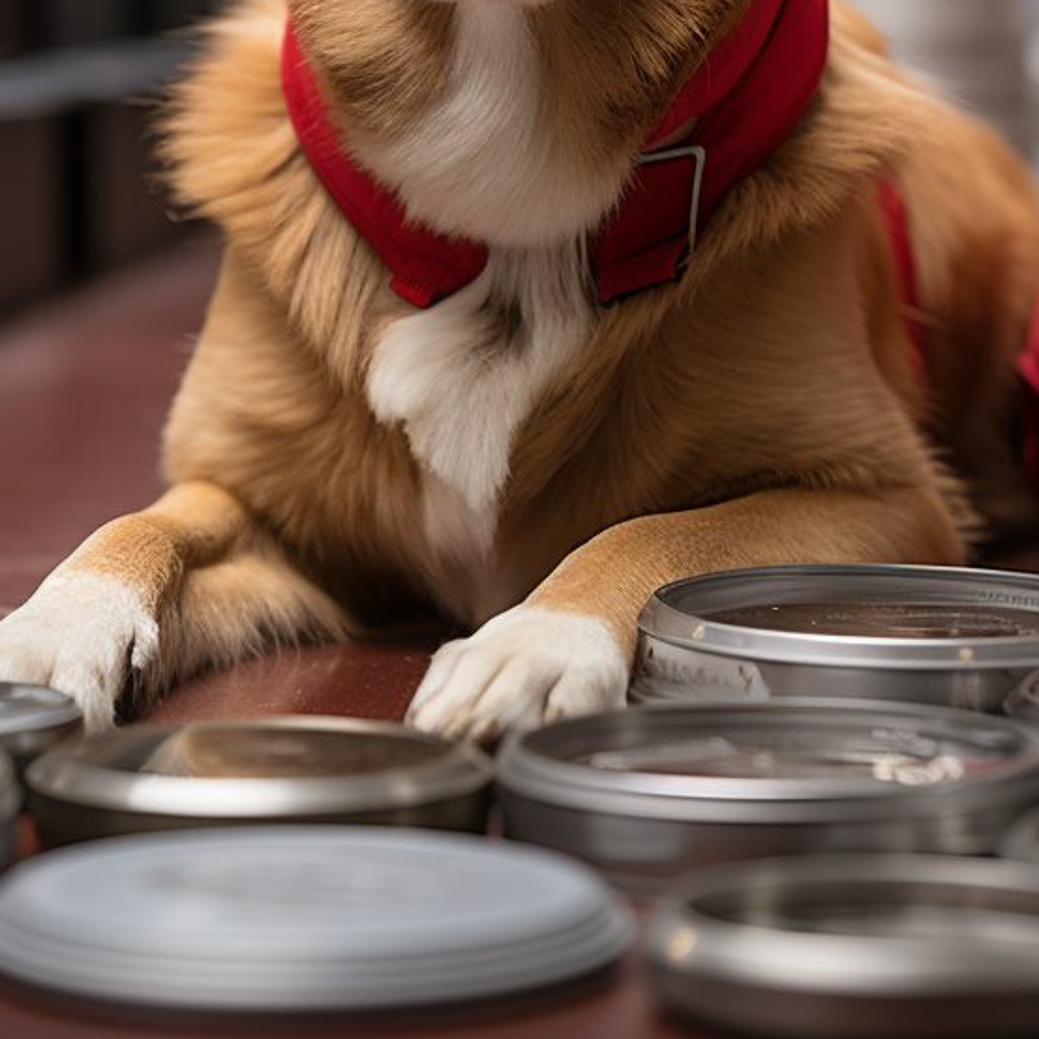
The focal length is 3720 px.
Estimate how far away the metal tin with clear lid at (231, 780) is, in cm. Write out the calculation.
Edge pixels: (24, 786), (493, 771)
Real size ≈ 9.0 cm
Size in the image = √((493 − 24)² + (786 − 771)²) = 469 px
Depth = focal length × real size / size in the image = 3720 × 9.0 / 469 = 71.4 cm
